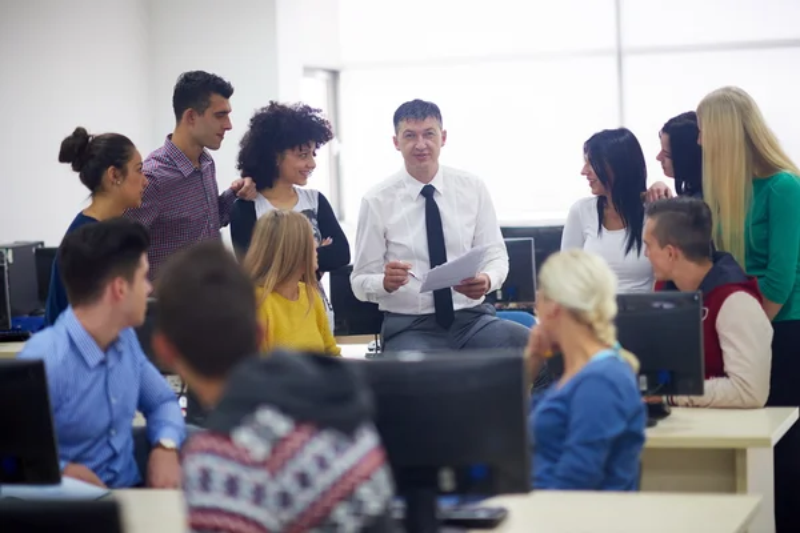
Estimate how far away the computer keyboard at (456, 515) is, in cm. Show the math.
Opposite edges: (391, 511), (504, 519)
Real size ≈ 24.1 cm
Size in the image = √((504 − 391)² + (519 − 511)²) = 113 px
Focal length ≈ 1170 px
Depth = focal length × real size ÷ size in the image = 1170 × 24.1 ÷ 113 = 249.5 cm
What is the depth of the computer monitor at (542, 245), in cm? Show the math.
Opposite edges: (500, 227), (563, 227)
Real size ≈ 31.8 cm
Size in the image = 563 − 500 = 63 px
Depth = focal length × real size ÷ size in the image = 1170 × 31.8 ÷ 63 = 590.6 cm
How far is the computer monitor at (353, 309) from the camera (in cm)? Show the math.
Opposite edges: (351, 265), (351, 335)
Real size ≈ 30.3 cm
Size in the image = 335 − 265 = 70 px
Depth = focal length × real size ÷ size in the image = 1170 × 30.3 ÷ 70 = 506.4 cm
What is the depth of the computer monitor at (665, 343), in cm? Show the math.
Opposite edges: (659, 291), (659, 395)
Real size ≈ 31.1 cm
Size in the image = 395 − 291 = 104 px
Depth = focal length × real size ÷ size in the image = 1170 × 31.1 ÷ 104 = 349.9 cm
